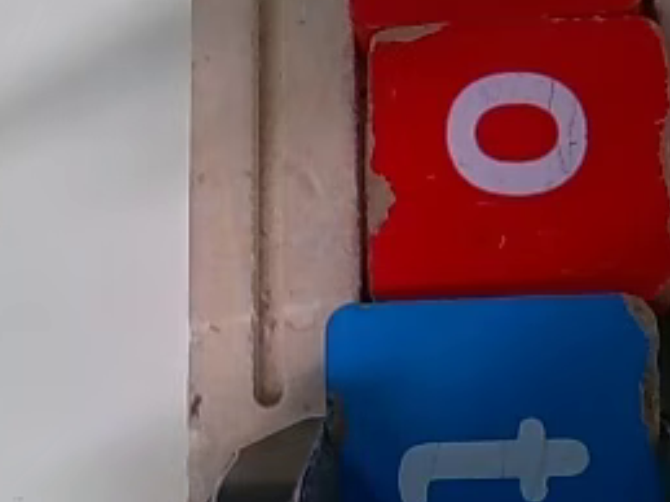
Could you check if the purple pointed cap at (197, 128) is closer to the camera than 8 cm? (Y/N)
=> I don't see the purple pointed cap anywhere in the frame.
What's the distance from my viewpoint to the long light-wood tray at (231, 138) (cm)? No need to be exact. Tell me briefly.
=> About 12 cm.
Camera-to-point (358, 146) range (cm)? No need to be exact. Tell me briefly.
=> Close to 12 cm.
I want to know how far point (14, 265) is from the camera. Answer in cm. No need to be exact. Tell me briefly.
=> Roughly 14 cm.
